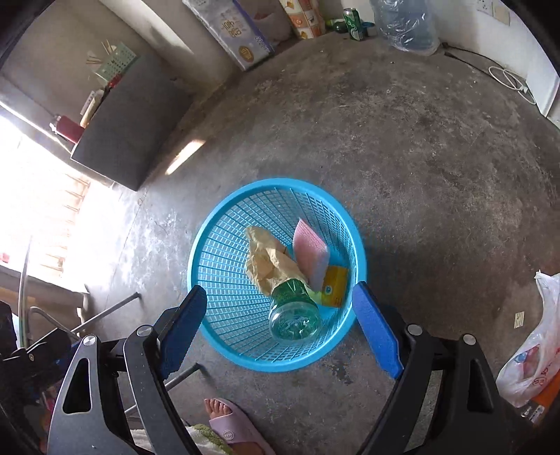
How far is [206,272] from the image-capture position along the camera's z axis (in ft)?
1.074

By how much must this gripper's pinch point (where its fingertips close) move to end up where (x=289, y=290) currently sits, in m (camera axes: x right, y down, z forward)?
(0.016, 0.047, 0.170)

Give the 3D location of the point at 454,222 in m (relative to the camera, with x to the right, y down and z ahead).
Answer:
(0.378, -0.020, 0.345)

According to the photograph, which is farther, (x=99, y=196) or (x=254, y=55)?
(x=99, y=196)

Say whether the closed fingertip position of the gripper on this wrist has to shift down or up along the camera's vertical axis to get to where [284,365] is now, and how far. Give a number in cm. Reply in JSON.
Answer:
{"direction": "down", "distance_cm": 11.4}

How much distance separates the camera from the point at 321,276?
1.105 feet

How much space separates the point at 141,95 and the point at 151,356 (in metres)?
1.076

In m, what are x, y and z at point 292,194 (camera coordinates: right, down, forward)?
(0.021, -0.051, 0.292)

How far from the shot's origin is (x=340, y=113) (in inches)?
21.17

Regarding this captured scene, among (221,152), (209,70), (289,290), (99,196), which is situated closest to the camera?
(289,290)

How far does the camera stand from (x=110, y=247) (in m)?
0.889

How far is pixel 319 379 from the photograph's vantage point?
0.372 m

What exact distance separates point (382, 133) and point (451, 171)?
0.205m

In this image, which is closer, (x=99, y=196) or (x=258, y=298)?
(x=258, y=298)

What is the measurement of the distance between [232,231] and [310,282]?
0.496ft

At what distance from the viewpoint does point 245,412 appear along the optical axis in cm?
40.3

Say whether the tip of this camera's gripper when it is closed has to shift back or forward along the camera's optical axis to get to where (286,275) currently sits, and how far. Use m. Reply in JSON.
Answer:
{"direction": "forward", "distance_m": 0.183}

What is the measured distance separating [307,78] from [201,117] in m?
0.493

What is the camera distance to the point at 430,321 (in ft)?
1.044

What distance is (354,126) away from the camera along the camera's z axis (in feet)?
1.661

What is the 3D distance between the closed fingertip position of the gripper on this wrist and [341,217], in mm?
136

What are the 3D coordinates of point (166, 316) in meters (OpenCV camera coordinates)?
(-0.050, 0.038, 0.082)

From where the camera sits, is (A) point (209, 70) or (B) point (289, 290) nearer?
(B) point (289, 290)

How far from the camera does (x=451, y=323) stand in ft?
0.969

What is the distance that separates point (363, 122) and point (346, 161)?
0.140 metres

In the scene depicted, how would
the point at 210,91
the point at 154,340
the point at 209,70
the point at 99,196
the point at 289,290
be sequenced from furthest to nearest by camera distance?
the point at 99,196, the point at 210,91, the point at 209,70, the point at 289,290, the point at 154,340

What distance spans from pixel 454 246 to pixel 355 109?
0.448 m
